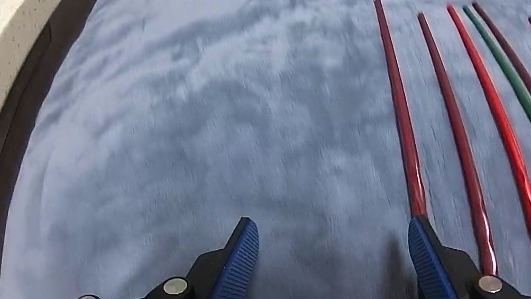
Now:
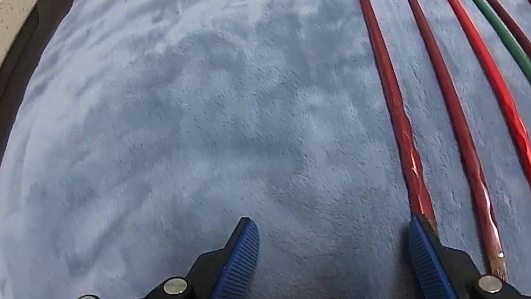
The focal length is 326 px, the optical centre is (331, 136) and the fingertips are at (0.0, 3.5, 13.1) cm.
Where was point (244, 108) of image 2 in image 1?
[269, 167]
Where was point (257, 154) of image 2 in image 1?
[282, 215]
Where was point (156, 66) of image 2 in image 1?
[179, 114]
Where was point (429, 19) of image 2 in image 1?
[450, 75]
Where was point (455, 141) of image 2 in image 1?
[468, 204]
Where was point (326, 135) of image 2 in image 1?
[349, 198]
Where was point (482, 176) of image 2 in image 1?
[490, 238]
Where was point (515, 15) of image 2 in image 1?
out of view
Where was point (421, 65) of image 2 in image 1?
[440, 126]
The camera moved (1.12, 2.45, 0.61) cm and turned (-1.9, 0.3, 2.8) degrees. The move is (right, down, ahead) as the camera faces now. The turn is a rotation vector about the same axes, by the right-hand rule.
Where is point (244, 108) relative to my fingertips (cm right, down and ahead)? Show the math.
In image 1: (269, 167)
Lens distortion: small
Corrected for the turn = (269, 167) rotated by (1.9, -0.3, -2.8) degrees = (269, 159)
Shift in y = 159 - 108 = 51 px
Pixels from centre = 159 - 136 = 23 px
Depth = (focal length * move down - pixels from centre * move ahead) / shift = (326 * 2.45 - 23 * 0.61) / 51 = (798.7 - 14.03) / 51 = 784.67 / 51 = 15.4 cm
Right of the camera = (x - centre x) * depth / focal length = (244 - 331) * 15.4 / 326 = -4.1 cm
Down from the camera = (y - centre y) * depth / focal length = (108 - 136) * 15.4 / 326 = -1.3 cm
Offset = (right, down, depth) - fingertips = (-4.1, -1.3, 15.4) - (0.0, 3.5, 13.1) = (-4.1, -4.8, 2.3) cm
Between the fingers? no
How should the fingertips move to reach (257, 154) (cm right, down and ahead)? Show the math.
In image 1: (282, 215)
Lens distortion: small
Corrected for the turn = (282, 215) rotated by (1.9, -0.3, -2.8) degrees = (284, 206)
Shift in y = 206 - 154 = 52 px
Pixels from centre = 206 - 136 = 70 px
Depth = (focal length * move down - pixels from centre * move ahead) / shift = (326 * 2.45 - 70 * 0.61) / 52 = (798.7 - 42.7) / 52 = 756 / 52 = 14.5 cm
Right of the camera = (x - centre x) * depth / focal length = (257 - 331) * 14.5 / 326 = -3.3 cm
Down from the camera = (y - centre y) * depth / focal length = (154 - 136) * 14.5 / 326 = 0.8 cm
Offset = (right, down, depth) - fingertips = (-3.3, 0.8, 14.5) - (0.0, 3.5, 13.1) = (-3.3, -2.7, 1.4) cm
Between the fingers? no
